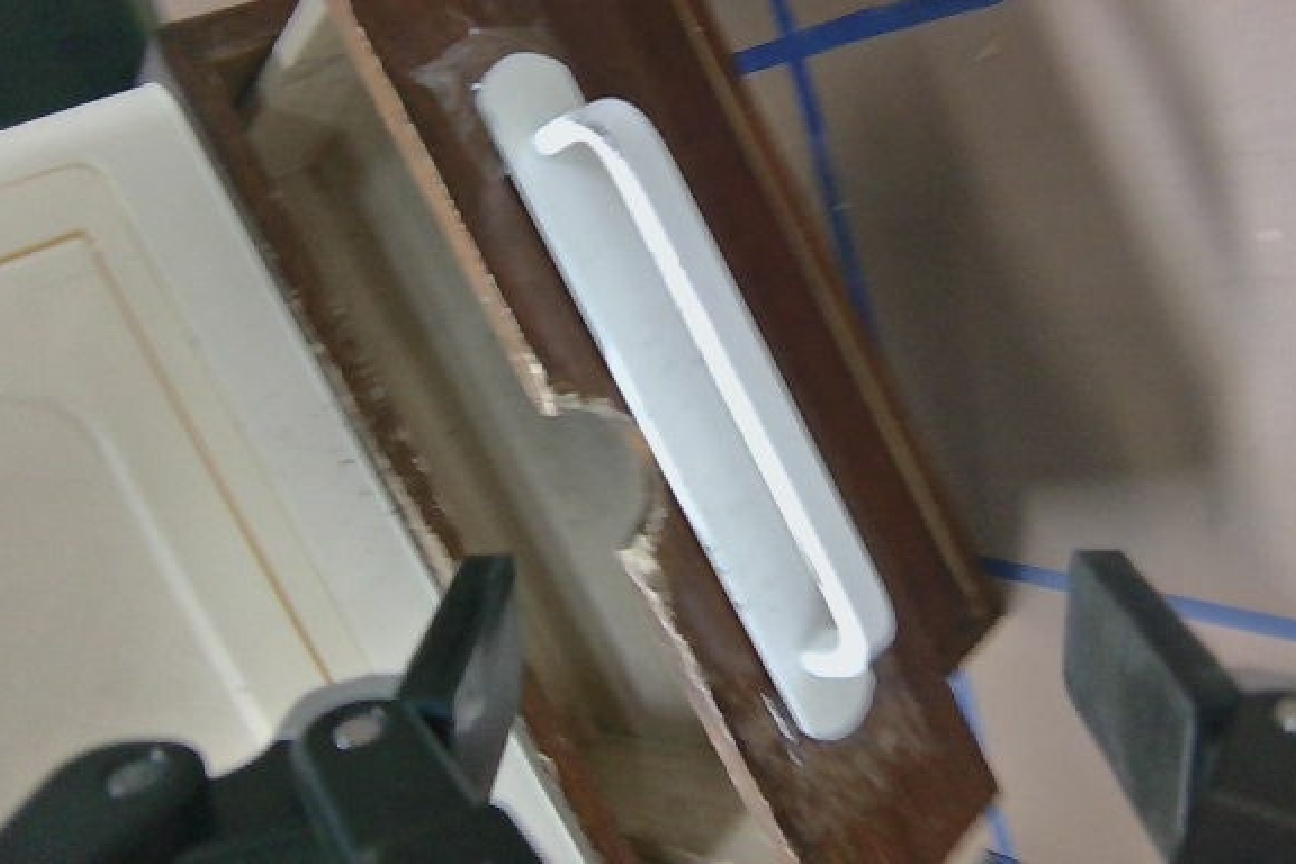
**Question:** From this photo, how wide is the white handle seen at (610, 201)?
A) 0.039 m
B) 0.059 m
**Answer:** A)

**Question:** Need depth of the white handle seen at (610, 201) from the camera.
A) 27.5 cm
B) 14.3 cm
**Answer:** A)

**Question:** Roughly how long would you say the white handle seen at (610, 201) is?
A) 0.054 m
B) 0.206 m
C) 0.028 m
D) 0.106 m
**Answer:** B)

